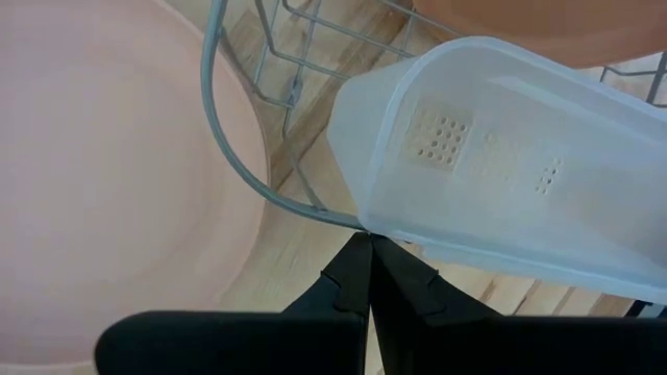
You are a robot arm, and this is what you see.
**Question:** Can you estimate how far the point at (19,342) is from the point at (90,299)? Give it in m.
**Answer:** The segment joining the point at (90,299) and the point at (19,342) has a length of 0.044 m.

**Question:** What's the z-distance of the point at (100,142) from the camera? Give it in m.
**Answer:** The point at (100,142) has a depth from the camera of 0.197 m.

**Question:** Any idea how far the point at (316,40) is from the point at (196,102)? Give it in m.
**Answer:** A string stretched from the point at (316,40) to the point at (196,102) would measure 0.088 m.

